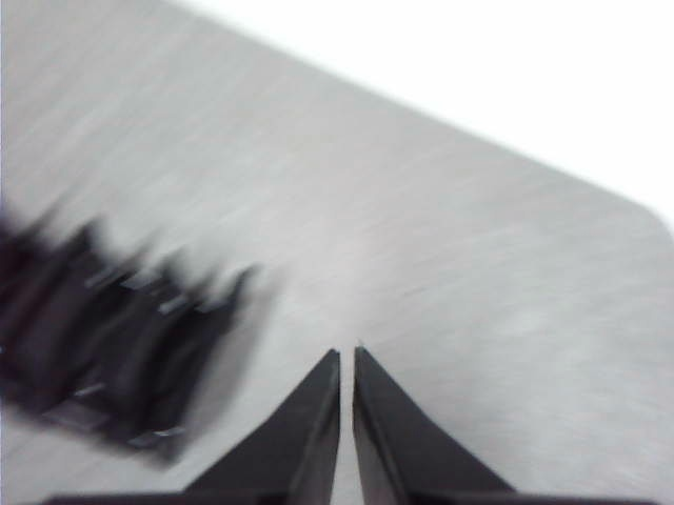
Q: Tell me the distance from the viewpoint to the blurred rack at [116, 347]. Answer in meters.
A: 0.276 meters
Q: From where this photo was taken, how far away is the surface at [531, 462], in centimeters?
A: 7.2 centimeters
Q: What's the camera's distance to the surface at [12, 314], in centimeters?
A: 26.2 centimeters
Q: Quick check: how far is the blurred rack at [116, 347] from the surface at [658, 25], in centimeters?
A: 60.9 centimeters
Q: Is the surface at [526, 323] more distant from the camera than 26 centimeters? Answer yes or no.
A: yes
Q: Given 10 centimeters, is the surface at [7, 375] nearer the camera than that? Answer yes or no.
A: no
